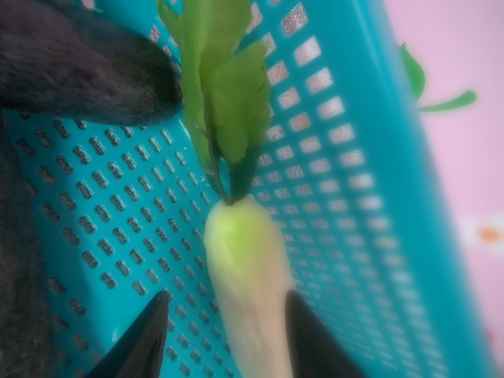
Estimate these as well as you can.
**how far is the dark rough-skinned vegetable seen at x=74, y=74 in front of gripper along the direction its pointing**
about 0.9 inches

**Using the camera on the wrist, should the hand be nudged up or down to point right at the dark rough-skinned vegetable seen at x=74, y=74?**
up

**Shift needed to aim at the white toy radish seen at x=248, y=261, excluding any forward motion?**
0.5 inches to the right, 0.2 inches up

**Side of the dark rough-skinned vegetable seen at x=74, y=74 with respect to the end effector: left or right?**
left

